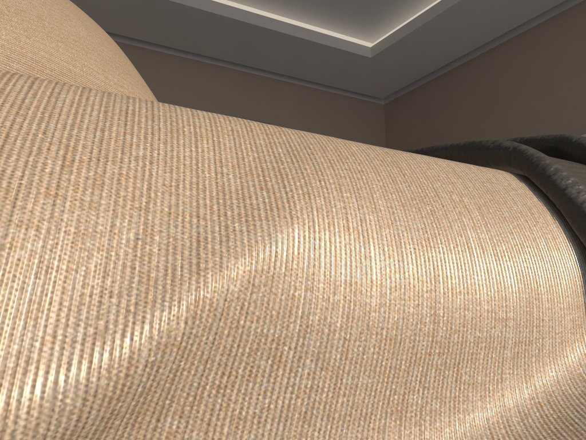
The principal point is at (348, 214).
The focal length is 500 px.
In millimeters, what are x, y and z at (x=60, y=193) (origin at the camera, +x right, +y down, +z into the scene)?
(-119, -9, 207)

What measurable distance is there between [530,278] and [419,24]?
3.48 metres

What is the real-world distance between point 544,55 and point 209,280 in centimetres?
370

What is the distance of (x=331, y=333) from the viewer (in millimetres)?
251

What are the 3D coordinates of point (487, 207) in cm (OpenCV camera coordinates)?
(10, -1, 37)

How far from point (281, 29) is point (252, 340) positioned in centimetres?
362

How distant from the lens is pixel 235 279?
0.22 meters

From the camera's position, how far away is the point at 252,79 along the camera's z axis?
13.4 ft

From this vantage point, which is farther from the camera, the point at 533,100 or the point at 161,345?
the point at 533,100

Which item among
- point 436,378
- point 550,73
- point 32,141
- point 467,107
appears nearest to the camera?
point 32,141

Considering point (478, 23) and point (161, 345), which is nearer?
point (161, 345)

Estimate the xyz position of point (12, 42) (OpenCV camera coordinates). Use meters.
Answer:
(-0.35, -0.18, 0.53)

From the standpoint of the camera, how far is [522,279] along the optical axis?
34 centimetres

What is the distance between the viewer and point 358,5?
3.56 metres

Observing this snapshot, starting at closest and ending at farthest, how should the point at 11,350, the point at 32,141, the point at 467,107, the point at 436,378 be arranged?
the point at 11,350, the point at 32,141, the point at 436,378, the point at 467,107

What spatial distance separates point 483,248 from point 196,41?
3.74 meters

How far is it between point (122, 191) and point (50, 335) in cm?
7

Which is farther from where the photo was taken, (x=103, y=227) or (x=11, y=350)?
(x=103, y=227)

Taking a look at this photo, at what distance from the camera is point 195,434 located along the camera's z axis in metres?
0.22

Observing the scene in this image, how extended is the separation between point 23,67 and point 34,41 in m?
0.04

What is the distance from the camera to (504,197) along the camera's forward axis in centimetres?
39

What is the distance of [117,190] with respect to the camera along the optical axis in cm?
22

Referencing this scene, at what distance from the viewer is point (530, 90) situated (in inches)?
138
